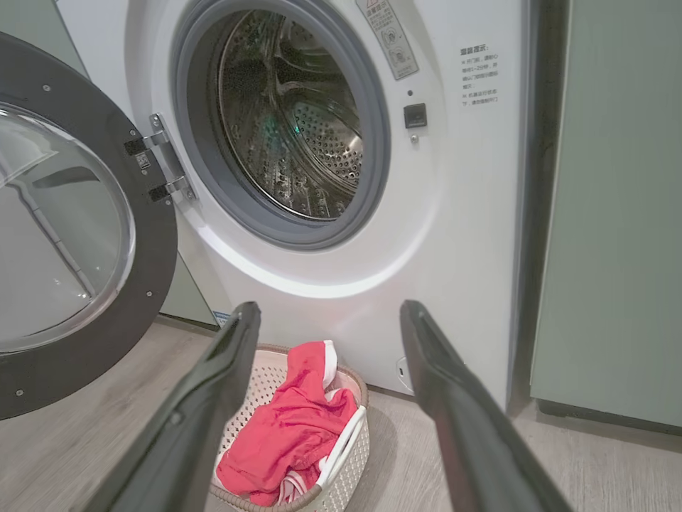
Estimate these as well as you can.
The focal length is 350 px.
Q: What's the camera depth reading for the spot at 197,249? In mm, please. Just the number.
A: 681
Q: What's the camera depth reading for the spot at 178,40? In mm, please. Just the number.
A: 469
Q: What's the camera depth reading for the spot at 530,33? In mm, please. Just the number.
A: 300
Q: What's the camera depth reading for the spot at 472,445? In mm, please. Just the number.
A: 60
